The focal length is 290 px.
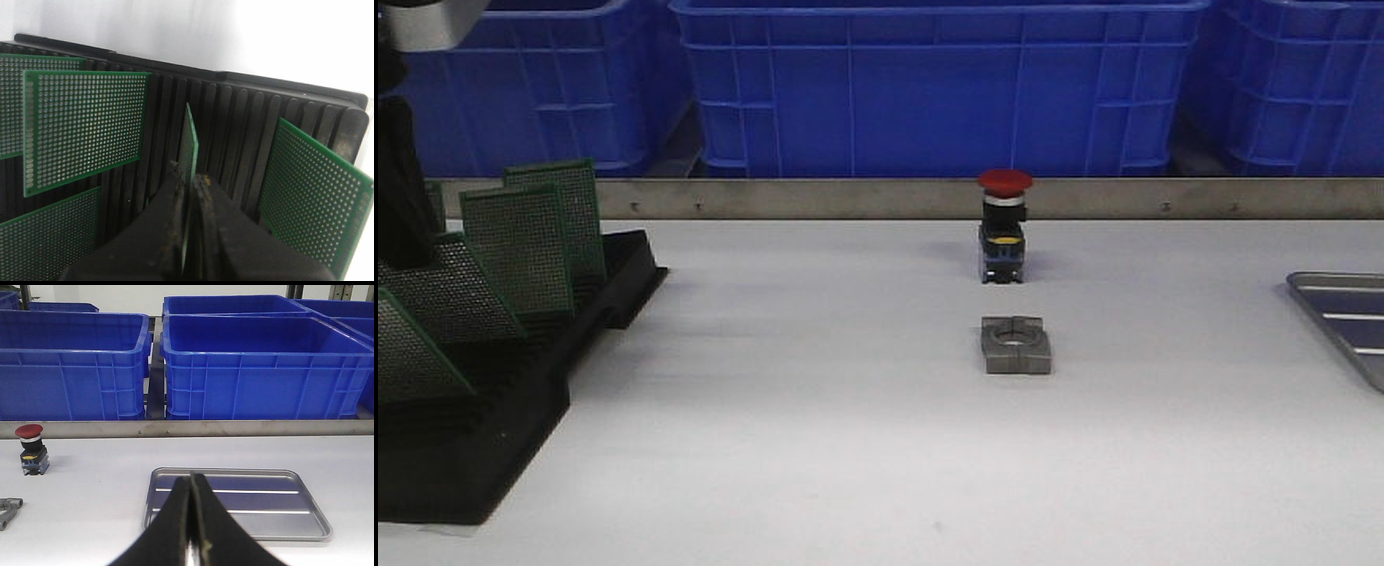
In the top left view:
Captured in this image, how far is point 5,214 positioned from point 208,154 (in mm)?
188

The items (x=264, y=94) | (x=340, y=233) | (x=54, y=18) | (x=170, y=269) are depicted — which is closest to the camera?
(x=170, y=269)

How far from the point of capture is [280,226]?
0.504 feet

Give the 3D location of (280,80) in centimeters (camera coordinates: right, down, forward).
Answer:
(6.3, -3.1, 19.4)

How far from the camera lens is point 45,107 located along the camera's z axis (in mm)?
132

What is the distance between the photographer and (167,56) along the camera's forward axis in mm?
214

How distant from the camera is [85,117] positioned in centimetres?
15.2

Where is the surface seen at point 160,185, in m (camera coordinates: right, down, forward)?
(-0.019, 0.040, 0.200)

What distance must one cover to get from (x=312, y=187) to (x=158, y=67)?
124 millimetres

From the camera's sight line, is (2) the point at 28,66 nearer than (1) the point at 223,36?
Yes

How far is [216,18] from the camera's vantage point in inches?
7.93

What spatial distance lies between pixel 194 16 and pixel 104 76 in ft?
0.284

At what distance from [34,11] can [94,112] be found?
5.57 inches

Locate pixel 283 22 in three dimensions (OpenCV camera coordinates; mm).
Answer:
(63, -70, 191)

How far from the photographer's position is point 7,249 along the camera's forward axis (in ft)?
0.547

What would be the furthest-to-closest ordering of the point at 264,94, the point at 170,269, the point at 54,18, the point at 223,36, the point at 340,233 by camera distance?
the point at 54,18 → the point at 223,36 → the point at 264,94 → the point at 340,233 → the point at 170,269

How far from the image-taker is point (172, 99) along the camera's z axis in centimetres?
18.3

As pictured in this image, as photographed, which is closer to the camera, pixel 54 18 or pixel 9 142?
pixel 9 142

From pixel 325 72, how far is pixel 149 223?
16.0 centimetres

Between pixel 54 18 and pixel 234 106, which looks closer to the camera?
pixel 234 106

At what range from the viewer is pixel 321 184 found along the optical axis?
123 mm

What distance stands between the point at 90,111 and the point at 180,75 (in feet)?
0.203

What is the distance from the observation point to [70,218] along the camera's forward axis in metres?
0.199
